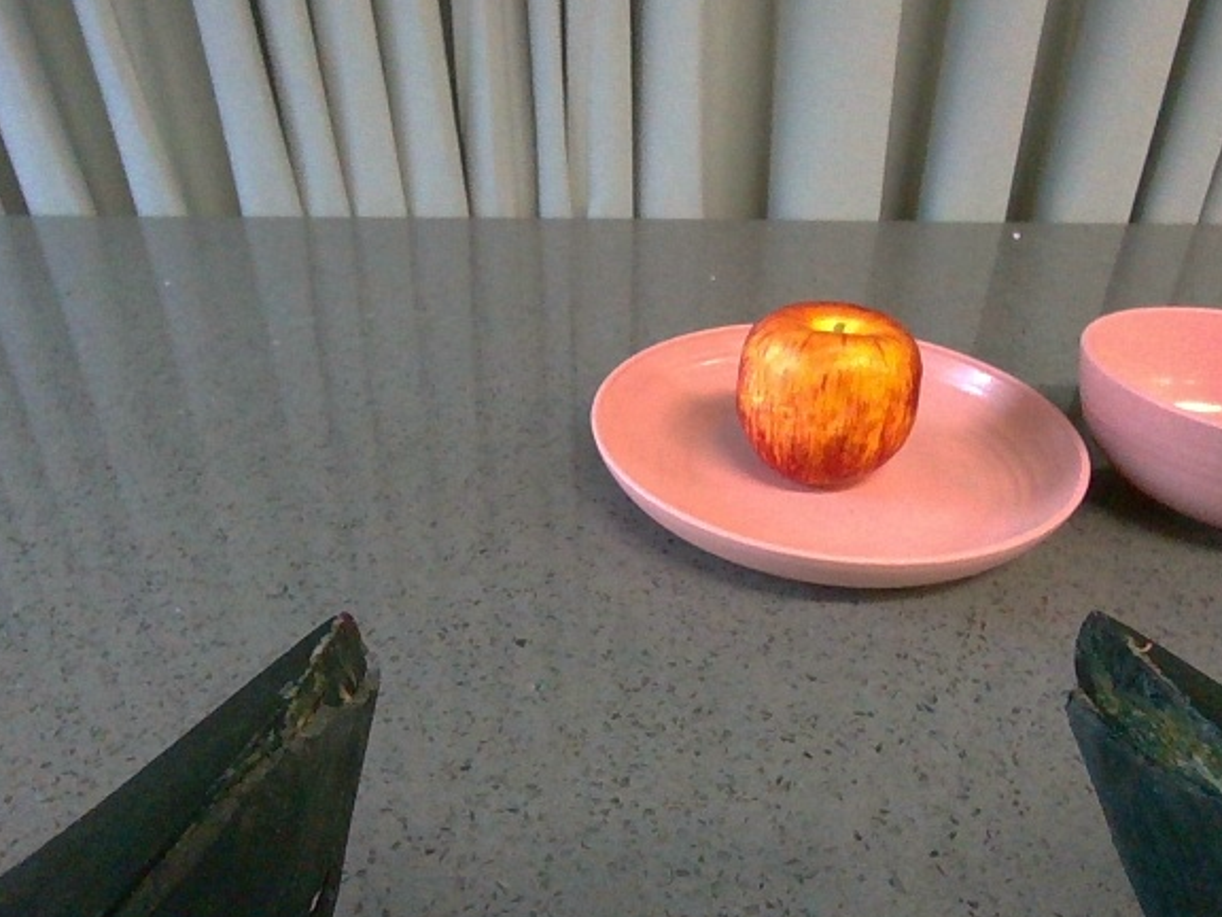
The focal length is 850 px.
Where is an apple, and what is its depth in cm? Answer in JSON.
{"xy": [830, 370], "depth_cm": 30.2}
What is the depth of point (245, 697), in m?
0.082
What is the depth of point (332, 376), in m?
0.441
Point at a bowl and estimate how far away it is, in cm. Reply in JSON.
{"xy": [1193, 393], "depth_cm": 37.6}
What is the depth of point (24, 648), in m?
0.266
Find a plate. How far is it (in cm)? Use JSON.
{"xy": [991, 472], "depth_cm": 34.8}
